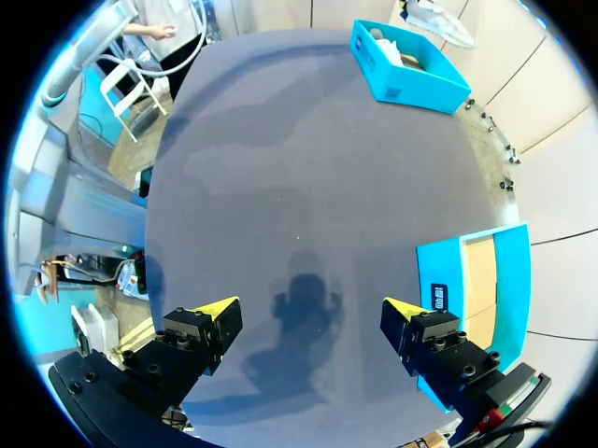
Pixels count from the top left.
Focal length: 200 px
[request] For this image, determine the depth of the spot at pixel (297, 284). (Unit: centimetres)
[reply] 36.6 centimetres
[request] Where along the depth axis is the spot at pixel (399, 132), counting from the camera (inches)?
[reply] 17.0 inches
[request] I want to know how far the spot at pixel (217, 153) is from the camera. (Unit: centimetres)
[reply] 40.9 centimetres
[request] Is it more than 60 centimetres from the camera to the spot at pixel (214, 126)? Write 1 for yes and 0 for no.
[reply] 0
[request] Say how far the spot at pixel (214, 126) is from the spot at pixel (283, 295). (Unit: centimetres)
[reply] 45.4 centimetres
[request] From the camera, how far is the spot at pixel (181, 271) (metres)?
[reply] 0.361 metres
